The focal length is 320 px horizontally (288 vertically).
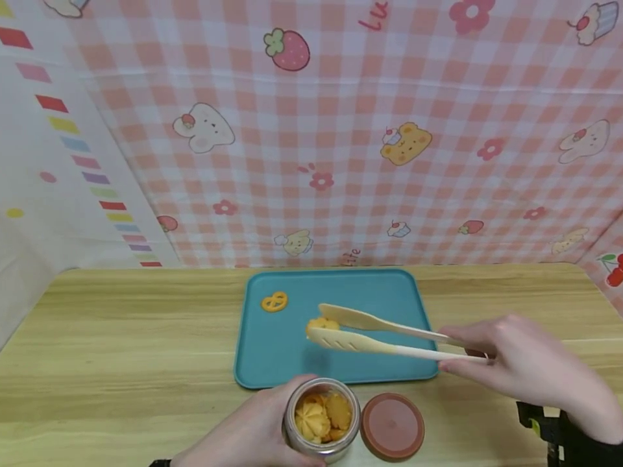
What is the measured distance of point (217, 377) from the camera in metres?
0.48

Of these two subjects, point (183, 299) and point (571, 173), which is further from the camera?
point (183, 299)

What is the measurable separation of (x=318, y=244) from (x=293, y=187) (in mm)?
147

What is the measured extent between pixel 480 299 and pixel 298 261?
1.101 feet

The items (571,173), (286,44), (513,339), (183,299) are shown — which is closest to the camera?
(513,339)

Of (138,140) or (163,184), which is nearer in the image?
(138,140)

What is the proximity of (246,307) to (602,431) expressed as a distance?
1.513 ft

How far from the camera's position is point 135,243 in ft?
1.88

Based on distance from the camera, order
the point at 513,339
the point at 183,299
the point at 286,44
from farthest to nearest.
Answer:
the point at 183,299 → the point at 286,44 → the point at 513,339

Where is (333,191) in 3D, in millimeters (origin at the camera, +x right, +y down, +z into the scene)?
(34, -68, 480)

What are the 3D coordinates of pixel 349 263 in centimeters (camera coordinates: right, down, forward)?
(7.6, 6.4, 62.5)

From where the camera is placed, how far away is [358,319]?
39.0 cm

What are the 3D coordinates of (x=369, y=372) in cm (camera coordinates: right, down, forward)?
(8.6, 22.9, 47.3)

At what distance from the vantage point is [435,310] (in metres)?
0.54

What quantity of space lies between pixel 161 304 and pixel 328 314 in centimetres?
31.9

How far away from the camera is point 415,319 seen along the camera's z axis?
0.52m

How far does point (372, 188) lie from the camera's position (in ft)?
1.59

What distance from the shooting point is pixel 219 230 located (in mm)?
554

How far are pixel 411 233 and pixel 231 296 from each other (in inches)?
13.48

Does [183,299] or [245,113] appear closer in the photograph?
[245,113]

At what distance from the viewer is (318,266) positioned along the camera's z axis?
0.63m

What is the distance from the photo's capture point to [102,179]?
461mm

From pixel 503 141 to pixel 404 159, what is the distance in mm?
131
